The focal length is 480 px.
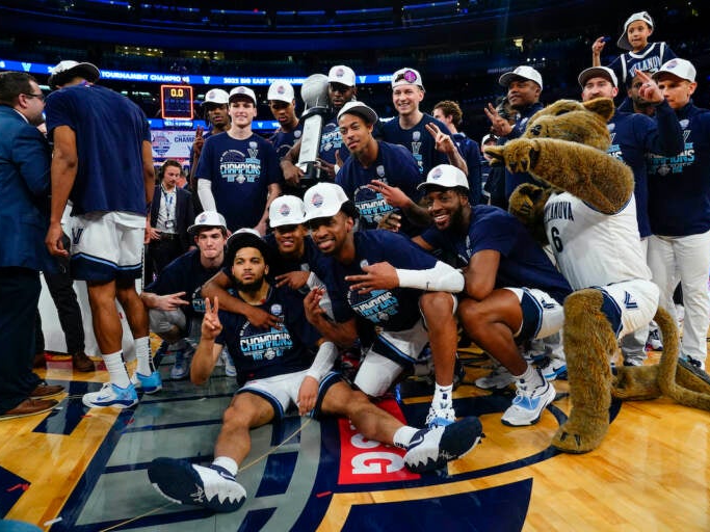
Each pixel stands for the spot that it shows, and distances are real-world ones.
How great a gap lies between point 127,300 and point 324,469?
1775 mm

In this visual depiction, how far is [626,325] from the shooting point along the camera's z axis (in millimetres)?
2250

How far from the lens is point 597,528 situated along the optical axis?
60.9 inches

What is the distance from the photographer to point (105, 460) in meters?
2.27

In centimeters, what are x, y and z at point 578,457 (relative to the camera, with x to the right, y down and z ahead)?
(97, 83, 206)

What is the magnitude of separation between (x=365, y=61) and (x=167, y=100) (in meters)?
11.7

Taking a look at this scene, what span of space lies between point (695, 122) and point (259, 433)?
3.26 meters

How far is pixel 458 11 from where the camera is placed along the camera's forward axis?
21.1 metres

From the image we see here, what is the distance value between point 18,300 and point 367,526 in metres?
2.36

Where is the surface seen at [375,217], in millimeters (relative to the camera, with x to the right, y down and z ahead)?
(143, -329, 3267)

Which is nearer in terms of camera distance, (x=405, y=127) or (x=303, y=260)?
(x=303, y=260)

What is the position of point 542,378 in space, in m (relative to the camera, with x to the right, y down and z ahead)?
(1.02, 0.61, 2.58)

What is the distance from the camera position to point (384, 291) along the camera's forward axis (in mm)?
2555

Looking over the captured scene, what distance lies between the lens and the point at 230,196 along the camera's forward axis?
3727 mm

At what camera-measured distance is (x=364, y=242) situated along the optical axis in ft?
8.51

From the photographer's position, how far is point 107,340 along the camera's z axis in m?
2.88

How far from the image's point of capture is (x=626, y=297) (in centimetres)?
226

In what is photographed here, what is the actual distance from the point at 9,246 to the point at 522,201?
2.90 meters

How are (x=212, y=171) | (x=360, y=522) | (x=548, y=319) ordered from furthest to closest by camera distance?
(x=212, y=171) > (x=548, y=319) > (x=360, y=522)

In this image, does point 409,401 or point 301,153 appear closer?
point 409,401

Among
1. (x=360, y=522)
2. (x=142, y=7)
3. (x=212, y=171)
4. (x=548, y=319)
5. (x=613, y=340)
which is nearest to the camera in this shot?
(x=360, y=522)

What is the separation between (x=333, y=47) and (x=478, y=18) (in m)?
6.22
